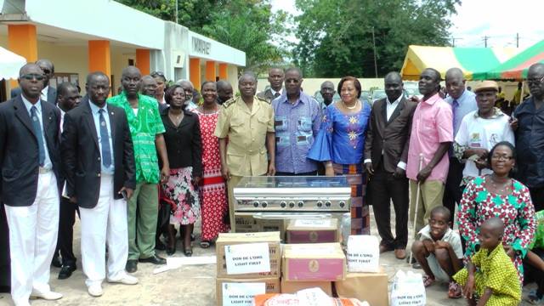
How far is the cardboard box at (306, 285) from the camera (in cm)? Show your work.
Edges: (280, 287), (332, 288)
True span ≈ 36.9 cm
Span in pixels = √((332 − 280)² + (288 − 287)²) = 52 px
Focal length ≈ 530 px
Distance = focal length × true span ÷ span in pixels = 530 × 36.9 ÷ 52 = 376.1 cm
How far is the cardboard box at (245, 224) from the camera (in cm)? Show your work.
Edges: (235, 229), (259, 230)
True span ≈ 19.9 cm
Span in pixels = √((259 − 235)² + (230 − 229)²) = 24 px
Distance = focal length × true span ÷ span in pixels = 530 × 19.9 ÷ 24 = 439.5 cm
